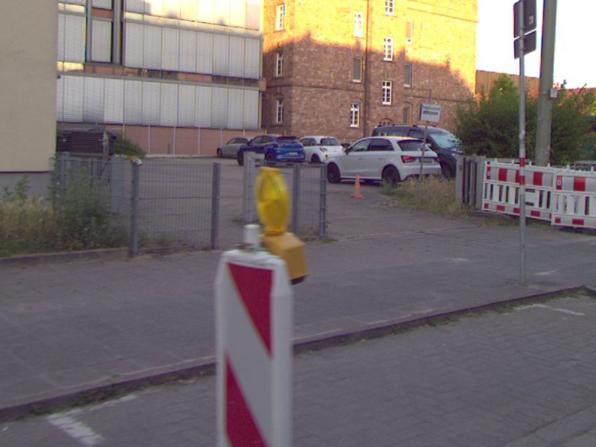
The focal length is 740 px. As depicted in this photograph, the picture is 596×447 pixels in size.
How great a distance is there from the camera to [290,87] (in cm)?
5889

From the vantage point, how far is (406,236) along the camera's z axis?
1155 cm

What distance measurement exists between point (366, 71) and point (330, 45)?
14.5 ft

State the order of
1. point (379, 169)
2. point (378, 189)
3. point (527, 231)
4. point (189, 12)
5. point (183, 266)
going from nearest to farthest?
1. point (183, 266)
2. point (527, 231)
3. point (378, 189)
4. point (379, 169)
5. point (189, 12)

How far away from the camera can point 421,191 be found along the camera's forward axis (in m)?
17.1

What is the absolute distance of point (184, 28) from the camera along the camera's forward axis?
51.9 meters

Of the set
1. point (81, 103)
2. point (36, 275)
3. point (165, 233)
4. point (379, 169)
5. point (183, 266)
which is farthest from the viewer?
point (81, 103)

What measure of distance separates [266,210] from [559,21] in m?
6.76

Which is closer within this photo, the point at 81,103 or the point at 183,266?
the point at 183,266

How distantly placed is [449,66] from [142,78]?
3173 centimetres

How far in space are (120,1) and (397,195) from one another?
123ft

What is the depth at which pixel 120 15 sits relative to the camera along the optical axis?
49290mm

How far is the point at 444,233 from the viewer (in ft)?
39.4

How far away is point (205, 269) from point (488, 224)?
715 cm

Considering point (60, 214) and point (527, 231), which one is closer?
point (60, 214)

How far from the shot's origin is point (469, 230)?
492 inches

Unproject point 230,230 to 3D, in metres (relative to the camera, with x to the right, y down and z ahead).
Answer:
(-1.02, 0.10, 11.15)

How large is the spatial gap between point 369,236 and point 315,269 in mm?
3007

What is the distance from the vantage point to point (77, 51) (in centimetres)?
4737

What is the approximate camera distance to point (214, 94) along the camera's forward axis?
5395cm

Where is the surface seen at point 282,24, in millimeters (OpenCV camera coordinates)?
(-1295, -15788, 59794)

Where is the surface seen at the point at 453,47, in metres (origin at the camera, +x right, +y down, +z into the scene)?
(14.80, -16.09, 69.41)
